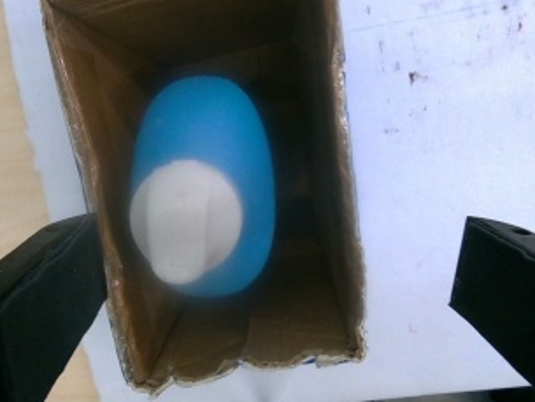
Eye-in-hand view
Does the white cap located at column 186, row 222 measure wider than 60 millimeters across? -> no
